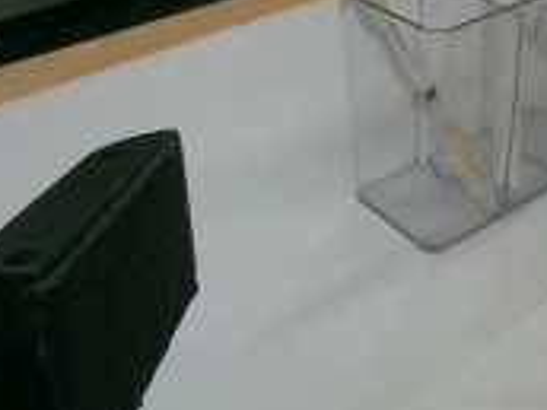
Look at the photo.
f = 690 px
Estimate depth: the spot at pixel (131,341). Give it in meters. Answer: about 0.091 m
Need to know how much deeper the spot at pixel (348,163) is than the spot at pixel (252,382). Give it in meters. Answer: about 0.101 m
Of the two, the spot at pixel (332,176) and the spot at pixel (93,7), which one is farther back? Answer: the spot at pixel (93,7)
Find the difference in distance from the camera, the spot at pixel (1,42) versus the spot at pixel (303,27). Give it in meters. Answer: about 1.513 m
